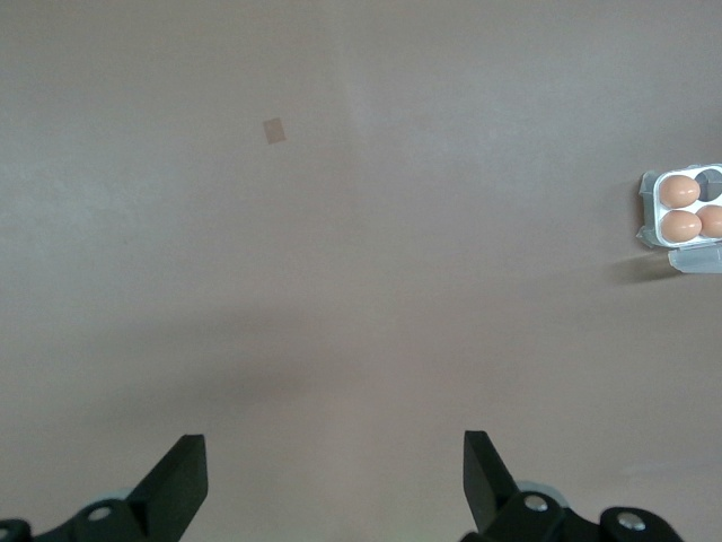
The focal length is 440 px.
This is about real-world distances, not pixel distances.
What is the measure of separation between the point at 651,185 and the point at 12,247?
0.850 metres

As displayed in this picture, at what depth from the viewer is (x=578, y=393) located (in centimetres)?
62.7

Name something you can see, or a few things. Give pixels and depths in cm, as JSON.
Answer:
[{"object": "box", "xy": [649, 210], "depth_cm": 57.7}]

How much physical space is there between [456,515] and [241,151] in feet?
1.986

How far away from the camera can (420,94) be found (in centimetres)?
56.1

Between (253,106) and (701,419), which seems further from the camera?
(701,419)

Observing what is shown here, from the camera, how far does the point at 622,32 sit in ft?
1.817

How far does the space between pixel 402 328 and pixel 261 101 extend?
0.352 meters

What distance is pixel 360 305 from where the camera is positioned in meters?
0.601

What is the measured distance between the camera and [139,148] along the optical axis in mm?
564

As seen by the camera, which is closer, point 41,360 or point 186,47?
point 186,47

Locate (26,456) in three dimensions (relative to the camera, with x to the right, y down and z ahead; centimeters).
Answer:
(-48.5, 26.0, 62.3)

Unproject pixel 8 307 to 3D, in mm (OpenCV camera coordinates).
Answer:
(-485, 43, 590)

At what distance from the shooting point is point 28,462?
0.625 m

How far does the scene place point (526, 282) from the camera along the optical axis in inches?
23.68

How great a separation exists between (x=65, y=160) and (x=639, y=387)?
2.782 ft

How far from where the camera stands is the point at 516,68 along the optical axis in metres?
0.558
